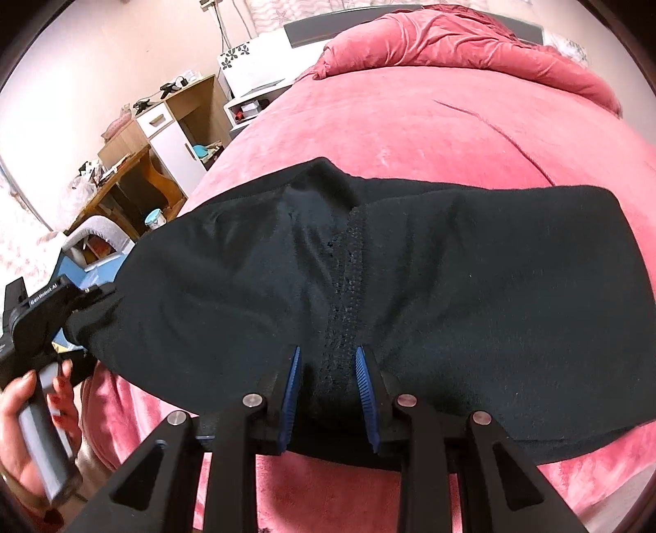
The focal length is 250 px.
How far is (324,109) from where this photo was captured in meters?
0.443

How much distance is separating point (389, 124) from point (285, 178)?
0.707ft

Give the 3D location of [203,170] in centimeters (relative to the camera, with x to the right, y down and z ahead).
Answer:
(-82.1, -78.9, 143.9)

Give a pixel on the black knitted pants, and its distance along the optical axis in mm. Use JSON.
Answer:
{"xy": [410, 287], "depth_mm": 138}

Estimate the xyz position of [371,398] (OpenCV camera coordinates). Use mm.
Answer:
(16, 38, 81)

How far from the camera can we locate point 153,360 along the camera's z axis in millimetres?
170

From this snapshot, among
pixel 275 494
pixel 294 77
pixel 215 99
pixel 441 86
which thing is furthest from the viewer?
pixel 215 99

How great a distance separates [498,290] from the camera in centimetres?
12.1

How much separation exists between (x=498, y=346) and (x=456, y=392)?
0.034 meters

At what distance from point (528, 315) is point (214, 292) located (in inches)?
8.63

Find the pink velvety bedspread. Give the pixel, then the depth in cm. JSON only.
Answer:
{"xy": [410, 122], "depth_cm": 30.6}

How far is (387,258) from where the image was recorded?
0.147 m

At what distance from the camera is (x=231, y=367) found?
0.153 meters

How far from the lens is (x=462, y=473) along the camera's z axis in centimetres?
5.5

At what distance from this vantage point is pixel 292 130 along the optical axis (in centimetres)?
41.2

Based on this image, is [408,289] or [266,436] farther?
[408,289]

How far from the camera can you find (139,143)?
3.154 ft

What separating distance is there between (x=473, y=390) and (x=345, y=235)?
12.2 centimetres

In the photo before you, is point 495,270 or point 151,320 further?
point 151,320
